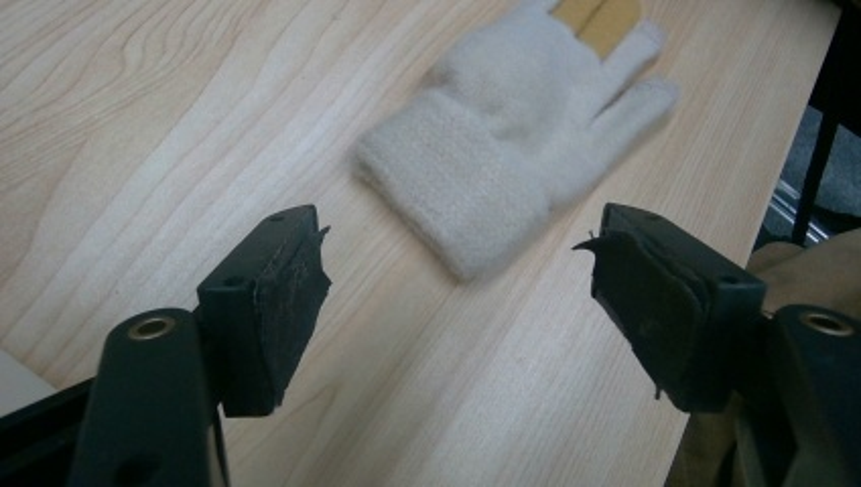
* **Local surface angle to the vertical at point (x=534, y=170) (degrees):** 75
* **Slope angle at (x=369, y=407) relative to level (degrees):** 0
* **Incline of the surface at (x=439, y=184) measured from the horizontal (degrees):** 7
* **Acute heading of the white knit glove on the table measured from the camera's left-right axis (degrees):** 45
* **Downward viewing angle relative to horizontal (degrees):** 67
